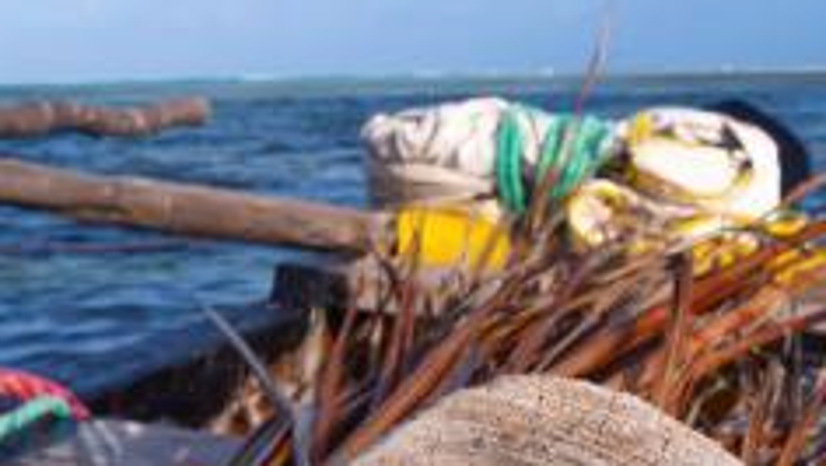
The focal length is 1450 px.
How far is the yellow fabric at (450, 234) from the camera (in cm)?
387.1
